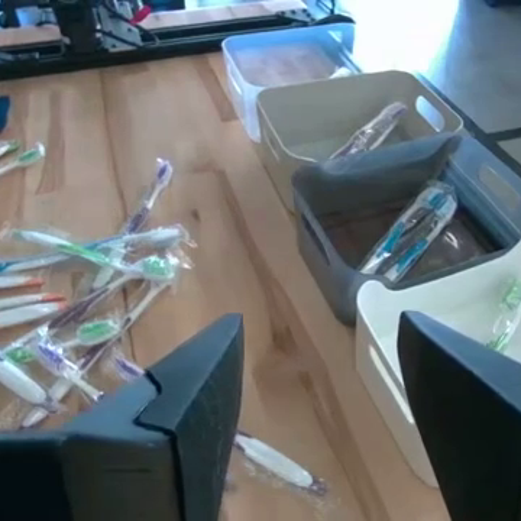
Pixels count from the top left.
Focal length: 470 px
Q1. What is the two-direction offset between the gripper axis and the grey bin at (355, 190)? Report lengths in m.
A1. 0.057 m to the right / 0.048 m down

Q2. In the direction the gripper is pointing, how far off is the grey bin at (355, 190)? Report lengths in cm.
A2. 36.7 cm

